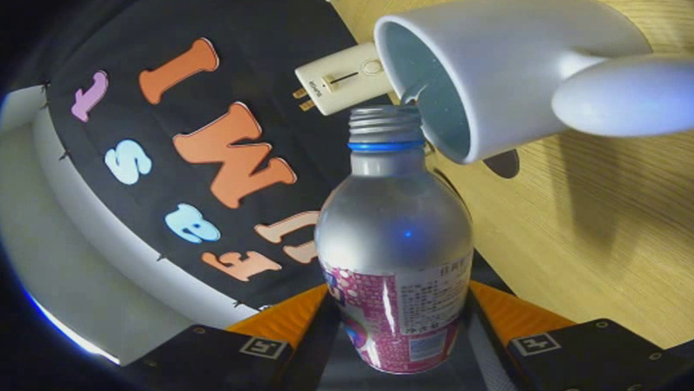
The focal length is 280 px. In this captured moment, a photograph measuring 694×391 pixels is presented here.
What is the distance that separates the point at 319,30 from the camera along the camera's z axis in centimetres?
67.8

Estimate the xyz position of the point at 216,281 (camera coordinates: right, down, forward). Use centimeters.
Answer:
(-71.2, 52.2, 133.4)

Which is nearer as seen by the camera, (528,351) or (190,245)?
(528,351)

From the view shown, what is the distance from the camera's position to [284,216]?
1117 mm

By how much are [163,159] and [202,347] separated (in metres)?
0.992

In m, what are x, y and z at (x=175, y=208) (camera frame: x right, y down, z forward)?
(-0.691, 0.064, 0.984)

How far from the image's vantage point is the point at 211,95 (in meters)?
0.747

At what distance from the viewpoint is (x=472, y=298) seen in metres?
0.116

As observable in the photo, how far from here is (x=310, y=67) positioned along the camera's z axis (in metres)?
0.449

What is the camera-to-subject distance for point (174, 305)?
171.7 cm

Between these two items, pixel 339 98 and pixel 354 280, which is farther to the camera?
pixel 339 98

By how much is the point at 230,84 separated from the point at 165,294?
1.786 meters

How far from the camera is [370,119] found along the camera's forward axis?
0.097 m

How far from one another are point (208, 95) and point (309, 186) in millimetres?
521

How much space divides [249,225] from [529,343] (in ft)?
3.762

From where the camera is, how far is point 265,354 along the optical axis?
7.7 cm

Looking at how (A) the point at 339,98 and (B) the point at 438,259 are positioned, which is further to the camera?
(A) the point at 339,98
